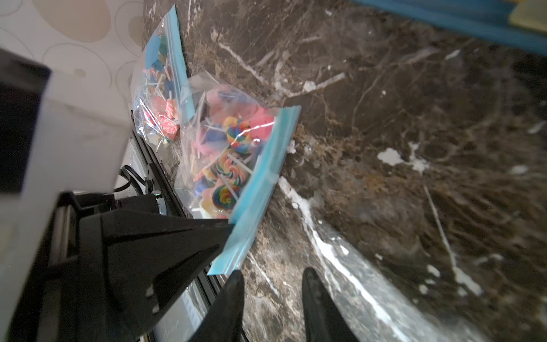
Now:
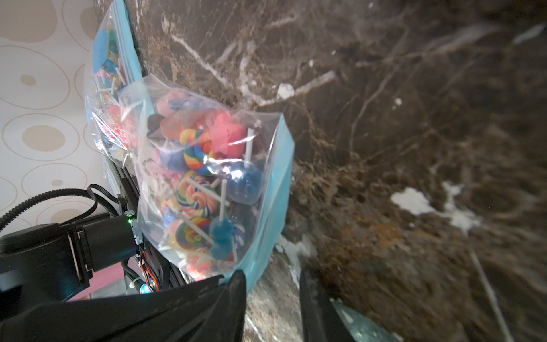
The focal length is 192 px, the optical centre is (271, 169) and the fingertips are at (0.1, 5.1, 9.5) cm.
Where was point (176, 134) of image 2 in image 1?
[221, 120]
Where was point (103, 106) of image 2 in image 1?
[148, 97]
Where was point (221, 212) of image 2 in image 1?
[249, 181]
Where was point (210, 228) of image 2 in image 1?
[240, 193]
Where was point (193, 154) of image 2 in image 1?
[234, 136]
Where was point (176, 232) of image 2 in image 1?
[212, 195]
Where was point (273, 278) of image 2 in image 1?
[288, 230]
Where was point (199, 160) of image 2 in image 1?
[238, 140]
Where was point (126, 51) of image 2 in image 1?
[174, 53]
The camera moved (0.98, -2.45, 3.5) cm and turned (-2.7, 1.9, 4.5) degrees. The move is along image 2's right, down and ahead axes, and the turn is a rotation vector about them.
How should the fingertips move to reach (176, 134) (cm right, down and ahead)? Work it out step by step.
In image 1: (221, 120)
Lens distortion: small
Without the rotation = (221, 120) rotated by (2.7, -1.9, -4.5) degrees = (209, 114)
Disparity in x = 209 - 176 = 33 px
Pixels from centre = 209 - 271 = -62 px
Depth = (focal length * move right - pixels from centre * move ahead) / disparity = (192 * 0.98 - (-62) * 3.5) / 33 = (188.16 - (-217)) / 33 = 405.16 / 33 = 12.3 cm
Right of the camera = (x - centre x) * depth / focal length = (176 - 271) * 12.3 / 192 = -6.1 cm
Down from the camera = (y - centre y) * depth / focal length = (134 - 169) * 12.3 / 192 = -2.2 cm
Offset = (right, down, depth) - fingertips = (-6.1, -2.2, 12.3) - (0.1, 5.1, 9.5) = (-6.2, -7.3, 2.8) cm
Would closing now pinch that exact spot? no
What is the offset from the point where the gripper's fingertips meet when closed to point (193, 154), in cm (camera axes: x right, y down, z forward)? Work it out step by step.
In image 1: (234, 136)
Lens distortion: small
Without the rotation = (234, 136) rotated by (2.7, -1.9, -4.5) degrees = (224, 130)
Disparity in x = 224 - 193 = 31 px
Pixels from centre = 224 - 271 = -47 px
Depth = (focal length * move right - pixels from centre * move ahead) / disparity = (192 * 0.98 - (-47) * 3.5) / 31 = (188.16 - (-164.5)) / 31 = 352.66 / 31 = 11.4 cm
Right of the camera = (x - centre x) * depth / focal length = (193 - 271) * 11.4 / 192 = -4.6 cm
Down from the camera = (y - centre y) * depth / focal length = (154 - 169) * 11.4 / 192 = -0.9 cm
Offset = (right, down, depth) - fingertips = (-4.6, -0.9, 11.4) - (0.1, 5.1, 9.5) = (-4.7, -6.0, 1.9) cm
Would closing now pinch that exact spot? no
